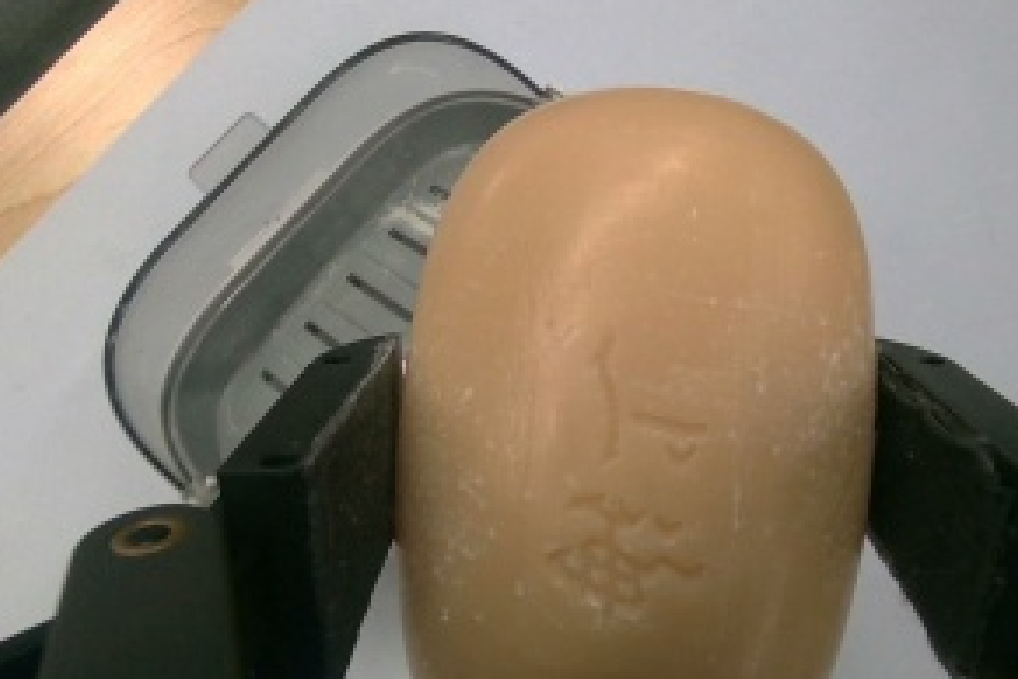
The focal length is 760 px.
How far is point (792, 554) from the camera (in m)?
0.086
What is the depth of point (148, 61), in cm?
27.0
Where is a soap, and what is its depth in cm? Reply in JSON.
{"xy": [641, 383], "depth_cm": 8.3}
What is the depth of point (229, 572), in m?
0.069
